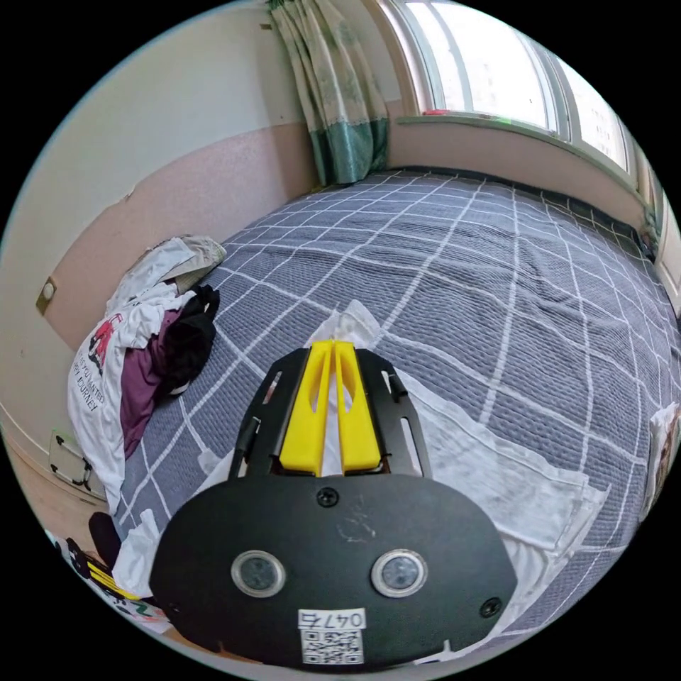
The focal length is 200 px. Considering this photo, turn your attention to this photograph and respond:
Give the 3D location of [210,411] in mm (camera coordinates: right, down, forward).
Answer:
(-237, 121, 300)

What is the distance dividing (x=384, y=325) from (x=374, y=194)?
35.21 inches

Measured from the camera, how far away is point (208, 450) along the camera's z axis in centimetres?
25.7

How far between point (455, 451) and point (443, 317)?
0.687ft

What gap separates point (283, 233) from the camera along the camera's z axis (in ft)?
2.423

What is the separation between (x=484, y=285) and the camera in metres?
0.330

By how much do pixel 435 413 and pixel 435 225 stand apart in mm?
548

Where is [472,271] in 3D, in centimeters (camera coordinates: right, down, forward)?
(27.7, -15.6, 35.9)

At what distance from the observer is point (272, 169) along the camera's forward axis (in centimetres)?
98.1

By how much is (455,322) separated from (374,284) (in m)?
0.179

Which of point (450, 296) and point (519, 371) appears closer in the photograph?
point (519, 371)

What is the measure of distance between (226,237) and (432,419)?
1.347 m

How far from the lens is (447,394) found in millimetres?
240

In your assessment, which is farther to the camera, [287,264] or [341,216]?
[341,216]

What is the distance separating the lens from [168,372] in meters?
0.335

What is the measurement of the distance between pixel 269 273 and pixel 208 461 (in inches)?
19.32

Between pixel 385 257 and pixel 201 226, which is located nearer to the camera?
pixel 385 257

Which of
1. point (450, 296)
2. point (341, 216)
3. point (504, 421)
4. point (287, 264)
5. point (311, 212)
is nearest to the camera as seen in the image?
point (504, 421)

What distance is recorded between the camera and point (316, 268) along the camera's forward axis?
0.484 m

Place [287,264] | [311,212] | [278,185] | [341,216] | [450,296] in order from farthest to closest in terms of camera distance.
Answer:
1. [278,185]
2. [311,212]
3. [341,216]
4. [287,264]
5. [450,296]

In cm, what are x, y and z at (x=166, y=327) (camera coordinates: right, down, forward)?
(-41.6, -4.0, 36.1)

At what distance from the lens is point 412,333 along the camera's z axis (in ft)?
1.004

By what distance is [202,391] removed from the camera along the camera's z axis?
328 millimetres
